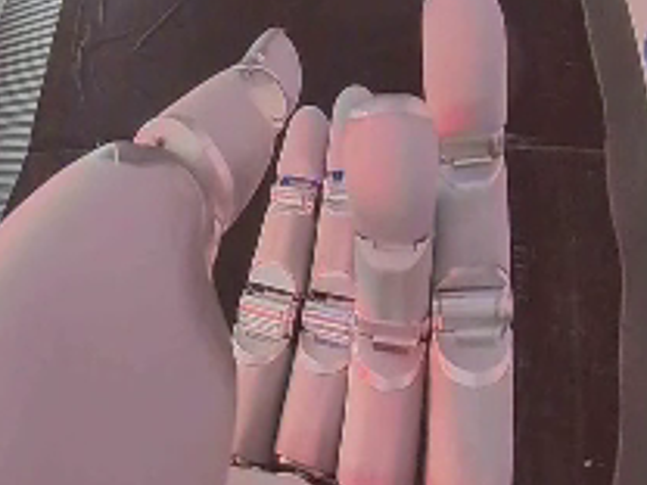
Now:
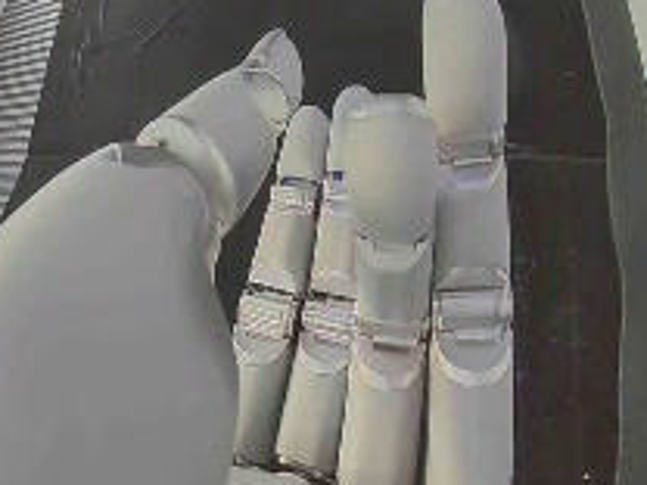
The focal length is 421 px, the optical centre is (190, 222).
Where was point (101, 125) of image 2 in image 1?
[100, 122]
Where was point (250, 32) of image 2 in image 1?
[248, 29]
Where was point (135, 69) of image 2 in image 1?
[135, 65]
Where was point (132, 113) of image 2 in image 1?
[131, 109]
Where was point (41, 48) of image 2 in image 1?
[41, 44]
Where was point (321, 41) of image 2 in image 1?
[320, 39]
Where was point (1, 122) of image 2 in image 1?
[1, 119]
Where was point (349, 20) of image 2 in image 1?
[349, 14]
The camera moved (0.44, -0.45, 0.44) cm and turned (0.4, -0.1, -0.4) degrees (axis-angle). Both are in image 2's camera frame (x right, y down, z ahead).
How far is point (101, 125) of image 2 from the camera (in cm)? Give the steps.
Same point in image 1: (100, 122)
Lens distortion: too large to triangulate
Depth by eye ~ 99.3 cm
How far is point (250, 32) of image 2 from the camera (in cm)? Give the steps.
Same point in image 1: (248, 29)
Lens distortion: too large to triangulate
Depth by eye ~ 89.4 cm
